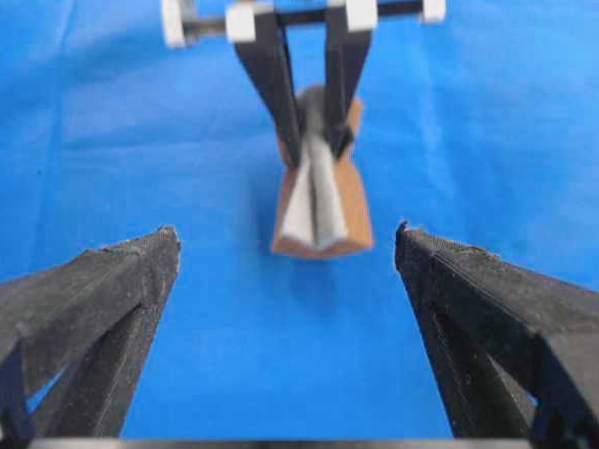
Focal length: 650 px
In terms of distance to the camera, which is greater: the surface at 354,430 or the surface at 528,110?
The surface at 528,110

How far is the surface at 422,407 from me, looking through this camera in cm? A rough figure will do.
35 centimeters

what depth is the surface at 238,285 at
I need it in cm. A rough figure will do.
39 centimeters

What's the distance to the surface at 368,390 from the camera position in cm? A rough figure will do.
35 centimeters

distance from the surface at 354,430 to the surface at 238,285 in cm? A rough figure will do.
11 centimeters

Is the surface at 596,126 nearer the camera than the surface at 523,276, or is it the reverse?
The surface at 523,276

